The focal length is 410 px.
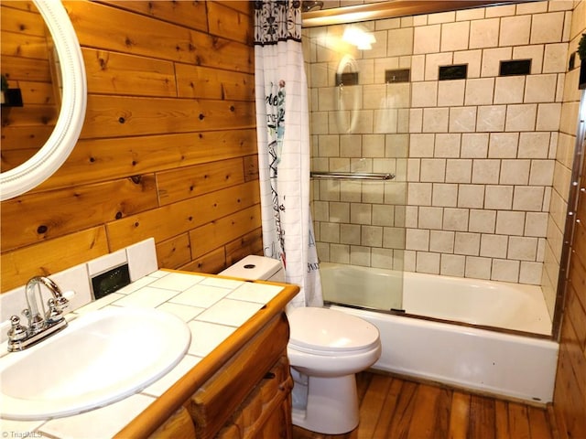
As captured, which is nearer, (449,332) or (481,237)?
(449,332)

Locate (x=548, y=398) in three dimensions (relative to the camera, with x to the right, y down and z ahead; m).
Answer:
(1.25, 0.88, 2.01)

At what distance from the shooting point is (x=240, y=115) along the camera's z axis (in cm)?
206

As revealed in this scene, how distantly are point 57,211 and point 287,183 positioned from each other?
44.7 inches

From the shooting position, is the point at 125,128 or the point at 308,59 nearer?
the point at 125,128

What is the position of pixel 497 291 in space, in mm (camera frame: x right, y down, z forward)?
(1296, 455, 2604)

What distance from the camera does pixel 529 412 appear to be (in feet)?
6.56

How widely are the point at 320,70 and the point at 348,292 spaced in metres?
1.39

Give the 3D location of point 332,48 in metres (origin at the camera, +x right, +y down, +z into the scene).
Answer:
(0.24, -1.01, 2.43)

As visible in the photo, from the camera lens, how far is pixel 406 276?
2.88 metres

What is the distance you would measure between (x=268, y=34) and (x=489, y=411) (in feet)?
7.03

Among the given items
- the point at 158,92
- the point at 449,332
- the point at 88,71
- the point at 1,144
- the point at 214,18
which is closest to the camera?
the point at 1,144

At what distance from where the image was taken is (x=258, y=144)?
2137mm

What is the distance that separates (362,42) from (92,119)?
1.73 m

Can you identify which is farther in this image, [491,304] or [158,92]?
[491,304]

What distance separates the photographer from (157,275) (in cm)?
149

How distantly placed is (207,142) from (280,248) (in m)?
0.74

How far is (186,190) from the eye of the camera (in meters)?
1.71

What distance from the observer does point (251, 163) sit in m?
2.18

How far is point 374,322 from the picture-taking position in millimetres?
2301

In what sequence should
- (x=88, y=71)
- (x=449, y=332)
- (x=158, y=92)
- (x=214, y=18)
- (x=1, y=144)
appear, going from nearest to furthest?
(x=1, y=144)
(x=88, y=71)
(x=158, y=92)
(x=214, y=18)
(x=449, y=332)

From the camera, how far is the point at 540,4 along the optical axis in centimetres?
228

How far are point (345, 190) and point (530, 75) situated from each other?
4.13ft
